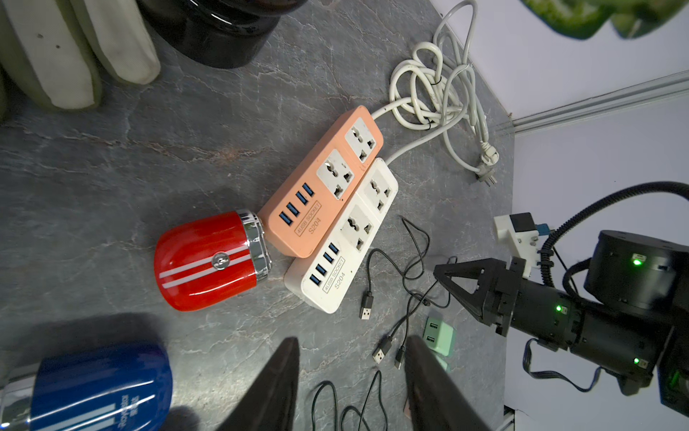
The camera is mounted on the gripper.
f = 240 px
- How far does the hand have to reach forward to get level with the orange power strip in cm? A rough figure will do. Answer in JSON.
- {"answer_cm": 15}
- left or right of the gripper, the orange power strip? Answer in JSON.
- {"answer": "left"}
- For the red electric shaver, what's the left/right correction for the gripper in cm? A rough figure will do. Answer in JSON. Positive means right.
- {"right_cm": -9}
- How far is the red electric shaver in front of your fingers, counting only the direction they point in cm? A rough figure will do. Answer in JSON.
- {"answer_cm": 6}
